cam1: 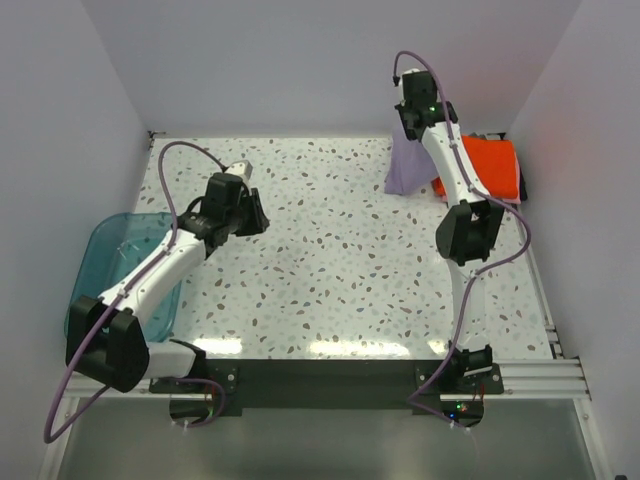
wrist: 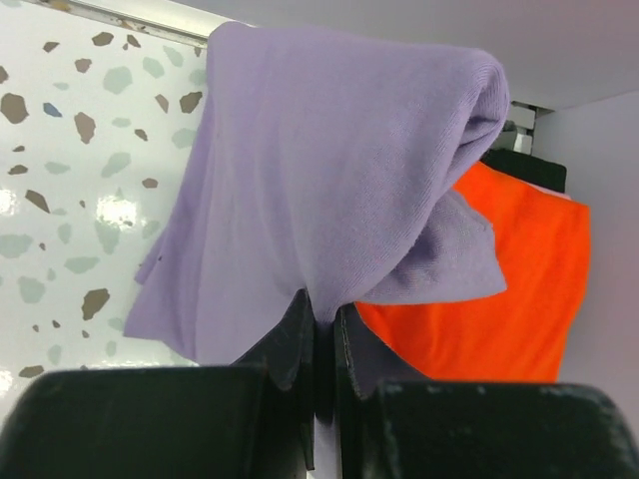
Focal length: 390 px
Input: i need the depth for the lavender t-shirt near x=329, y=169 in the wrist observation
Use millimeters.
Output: The estimated depth of the lavender t-shirt near x=329, y=169 in the wrist observation from the camera is 127 mm.
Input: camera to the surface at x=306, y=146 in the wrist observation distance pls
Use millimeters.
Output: The estimated depth of the surface at x=306, y=146 in the wrist observation from the camera is 138 mm.
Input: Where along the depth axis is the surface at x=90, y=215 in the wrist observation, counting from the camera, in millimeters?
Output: Seen from the camera, the surface at x=90, y=215 in the wrist observation lies at a depth of 275 mm.
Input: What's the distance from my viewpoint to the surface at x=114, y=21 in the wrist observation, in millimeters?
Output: The surface at x=114, y=21 in the wrist observation sits 272 mm from the camera.
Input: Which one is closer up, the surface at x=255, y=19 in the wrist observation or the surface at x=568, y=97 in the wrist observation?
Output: Of the surface at x=255, y=19 in the wrist observation and the surface at x=568, y=97 in the wrist observation, nearest the camera position is the surface at x=255, y=19 in the wrist observation.
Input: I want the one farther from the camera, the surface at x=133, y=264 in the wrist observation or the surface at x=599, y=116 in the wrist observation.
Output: Of the surface at x=133, y=264 in the wrist observation and the surface at x=599, y=116 in the wrist observation, the one with the larger depth is the surface at x=599, y=116 in the wrist observation.
